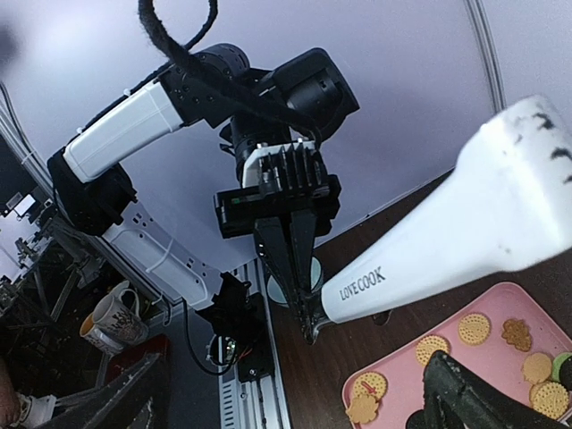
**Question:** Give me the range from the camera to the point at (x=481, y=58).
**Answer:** about 559 mm

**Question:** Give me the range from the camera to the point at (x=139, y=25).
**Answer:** about 426 mm

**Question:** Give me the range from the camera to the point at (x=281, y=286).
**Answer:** about 228 mm

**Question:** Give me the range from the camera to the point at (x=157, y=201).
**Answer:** about 619 mm

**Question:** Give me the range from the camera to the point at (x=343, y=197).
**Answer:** about 676 mm

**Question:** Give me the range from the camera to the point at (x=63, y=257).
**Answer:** about 3167 mm

